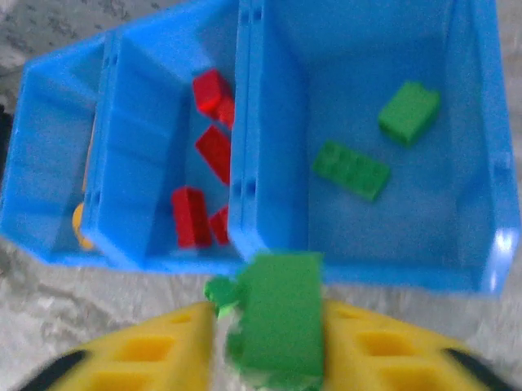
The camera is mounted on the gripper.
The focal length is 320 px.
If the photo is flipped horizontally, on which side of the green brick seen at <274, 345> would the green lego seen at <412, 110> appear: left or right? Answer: left
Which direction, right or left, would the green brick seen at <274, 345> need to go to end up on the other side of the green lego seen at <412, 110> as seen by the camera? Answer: right
